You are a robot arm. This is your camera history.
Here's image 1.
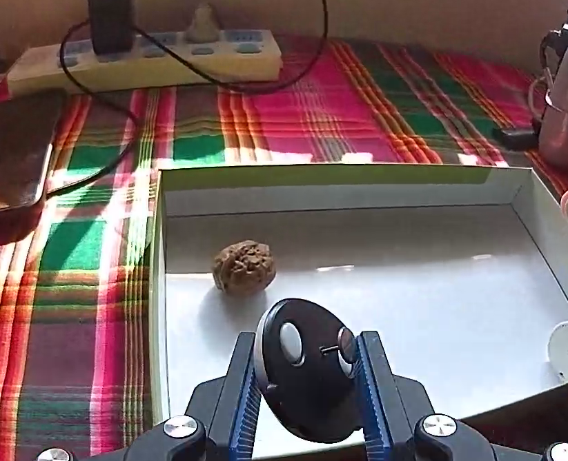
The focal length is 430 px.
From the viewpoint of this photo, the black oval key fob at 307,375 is 4.1 inches away.
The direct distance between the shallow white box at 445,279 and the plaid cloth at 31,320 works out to 8.8 inches.
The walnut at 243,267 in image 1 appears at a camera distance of 7.5 inches.
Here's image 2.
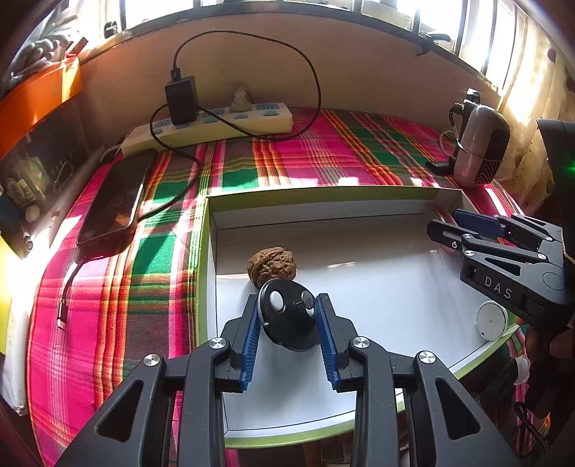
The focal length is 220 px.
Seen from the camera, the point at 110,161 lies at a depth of 9.8 inches.
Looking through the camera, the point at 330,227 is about 6.9 inches away.
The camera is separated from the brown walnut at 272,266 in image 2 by 4.9 inches.
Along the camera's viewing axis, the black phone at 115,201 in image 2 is 6.9 inches out.
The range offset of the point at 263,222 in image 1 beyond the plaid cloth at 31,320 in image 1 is 2.2 inches.
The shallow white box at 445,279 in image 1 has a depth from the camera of 8.9 inches.
